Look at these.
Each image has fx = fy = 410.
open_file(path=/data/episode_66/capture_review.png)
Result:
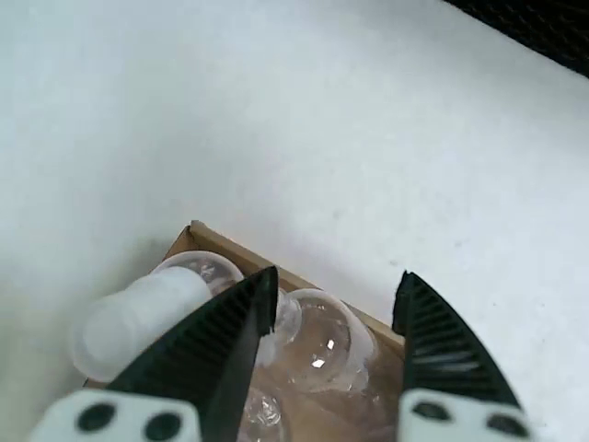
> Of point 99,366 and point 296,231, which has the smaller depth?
The nearer one is point 99,366.
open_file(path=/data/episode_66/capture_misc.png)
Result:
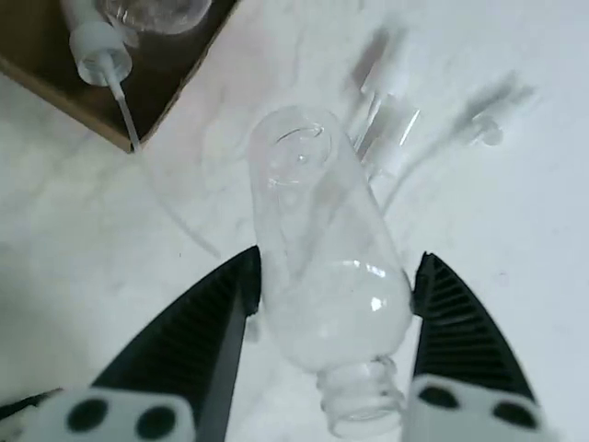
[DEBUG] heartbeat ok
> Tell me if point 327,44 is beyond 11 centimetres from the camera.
yes
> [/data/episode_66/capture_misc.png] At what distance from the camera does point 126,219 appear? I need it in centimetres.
24.7 centimetres or so.
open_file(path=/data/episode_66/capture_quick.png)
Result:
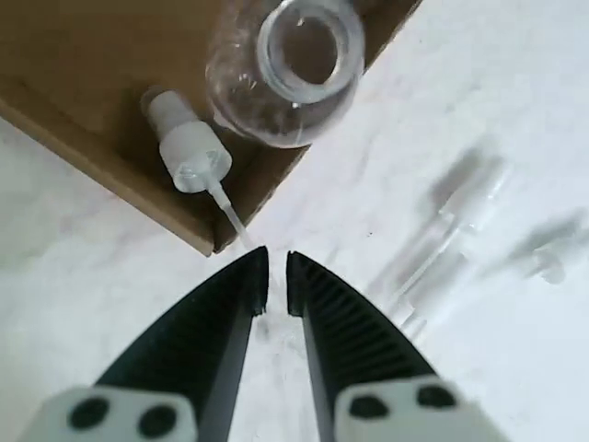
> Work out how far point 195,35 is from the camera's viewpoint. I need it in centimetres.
About 19.7 centimetres.
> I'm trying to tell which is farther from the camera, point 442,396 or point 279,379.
Point 279,379, I'd say.
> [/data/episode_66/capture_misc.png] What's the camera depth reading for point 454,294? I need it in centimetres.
Roughly 11.2 centimetres from the viewpoint.
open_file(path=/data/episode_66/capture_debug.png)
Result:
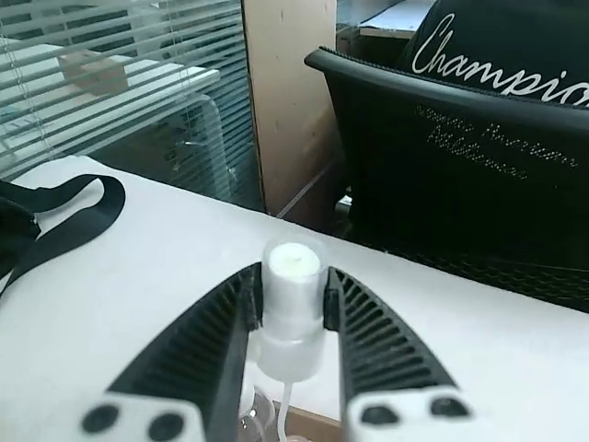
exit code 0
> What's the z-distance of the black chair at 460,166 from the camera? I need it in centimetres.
Around 50.3 centimetres.
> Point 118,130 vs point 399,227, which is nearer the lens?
It looks like point 399,227 is nearer.
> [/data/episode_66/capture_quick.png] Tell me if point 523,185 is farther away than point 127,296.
yes
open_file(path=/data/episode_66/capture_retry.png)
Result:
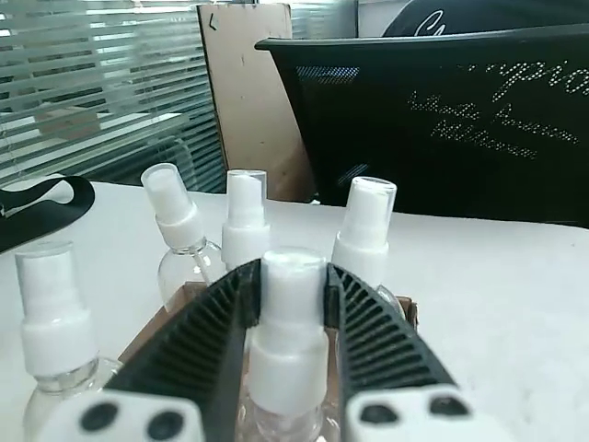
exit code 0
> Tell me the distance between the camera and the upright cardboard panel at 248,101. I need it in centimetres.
Roughly 139.7 centimetres.
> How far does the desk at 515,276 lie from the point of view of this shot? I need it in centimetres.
It's roughly 39.5 centimetres from the lens.
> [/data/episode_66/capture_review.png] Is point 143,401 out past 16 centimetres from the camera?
no
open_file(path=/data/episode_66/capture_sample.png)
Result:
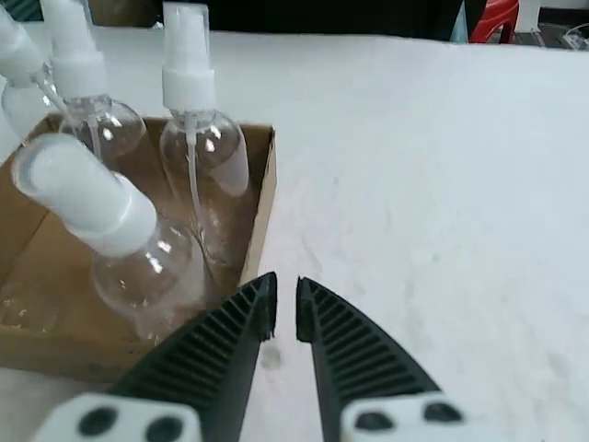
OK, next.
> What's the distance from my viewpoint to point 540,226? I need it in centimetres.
Its depth is about 30.5 centimetres.
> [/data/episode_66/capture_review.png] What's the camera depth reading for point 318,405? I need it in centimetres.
23.0 centimetres, roughly.
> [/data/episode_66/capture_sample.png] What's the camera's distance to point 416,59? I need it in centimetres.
Depth: 45.1 centimetres.
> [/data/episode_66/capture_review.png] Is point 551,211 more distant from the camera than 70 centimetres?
no
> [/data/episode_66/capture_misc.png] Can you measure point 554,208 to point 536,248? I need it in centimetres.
Close to 3.4 centimetres.
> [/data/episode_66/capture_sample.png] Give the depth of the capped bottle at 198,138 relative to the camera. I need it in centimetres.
Somewhere near 21.1 centimetres.
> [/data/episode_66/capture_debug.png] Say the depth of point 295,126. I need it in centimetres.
149.3 centimetres, roughly.
